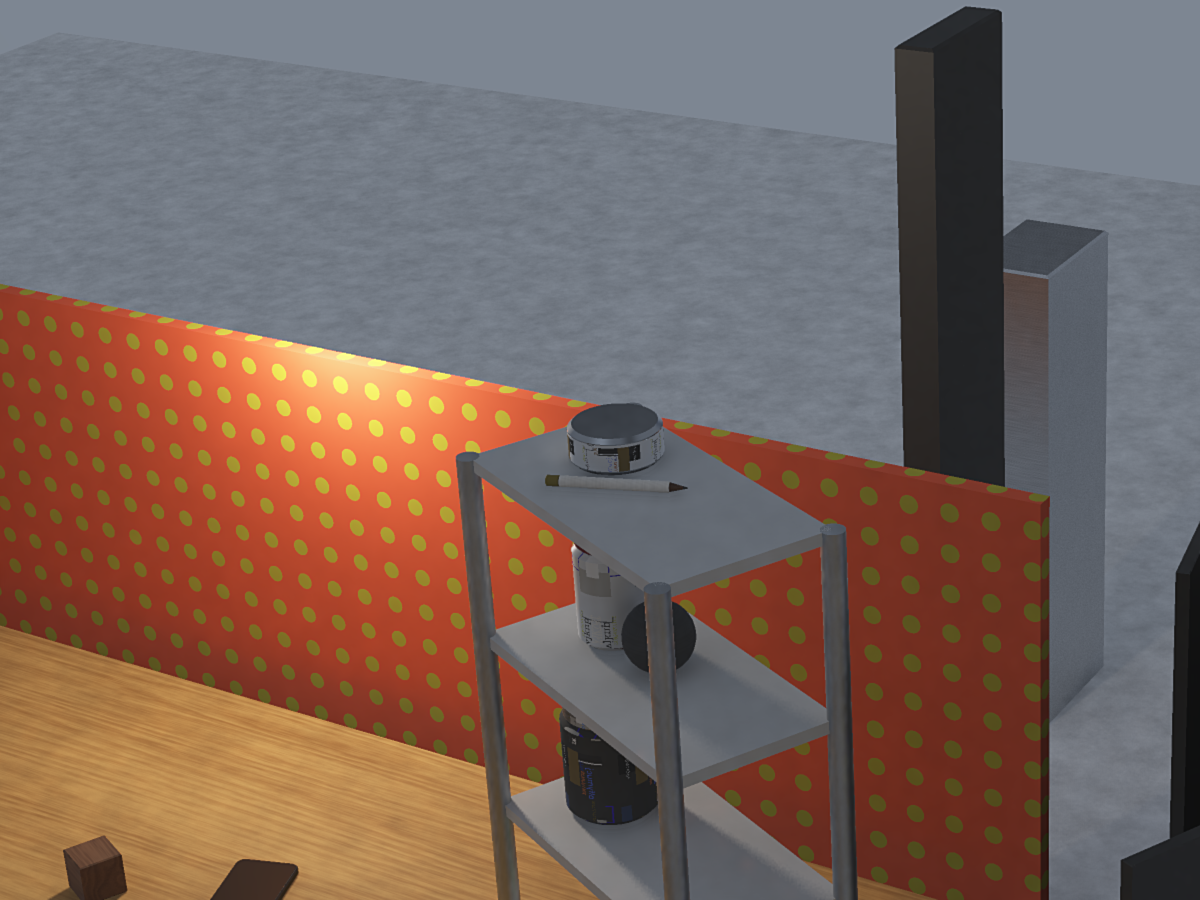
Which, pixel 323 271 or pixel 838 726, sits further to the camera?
pixel 323 271

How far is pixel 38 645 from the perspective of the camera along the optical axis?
3.381 m

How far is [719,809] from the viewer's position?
2577mm

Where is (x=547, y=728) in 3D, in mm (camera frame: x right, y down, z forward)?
(-58, 309, 3064)

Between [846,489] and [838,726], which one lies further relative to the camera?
[846,489]

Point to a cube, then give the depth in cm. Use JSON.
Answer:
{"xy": [95, 869], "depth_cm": 283.7}

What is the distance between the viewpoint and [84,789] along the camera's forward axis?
120.52 inches

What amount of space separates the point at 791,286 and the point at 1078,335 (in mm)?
2086

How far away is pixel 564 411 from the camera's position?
287.1cm

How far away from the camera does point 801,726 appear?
92.61 inches

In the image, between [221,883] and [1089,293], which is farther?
[1089,293]

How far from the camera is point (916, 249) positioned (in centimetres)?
344.2

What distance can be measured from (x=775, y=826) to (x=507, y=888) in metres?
0.396

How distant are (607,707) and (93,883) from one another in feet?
2.366

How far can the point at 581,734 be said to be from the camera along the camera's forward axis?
2.527 m

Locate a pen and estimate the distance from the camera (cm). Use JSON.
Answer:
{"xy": [612, 483], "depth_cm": 237.9}

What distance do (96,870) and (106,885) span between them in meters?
0.023

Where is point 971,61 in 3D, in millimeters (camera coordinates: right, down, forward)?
(460, -481, 3414)

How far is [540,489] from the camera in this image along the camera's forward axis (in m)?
2.396
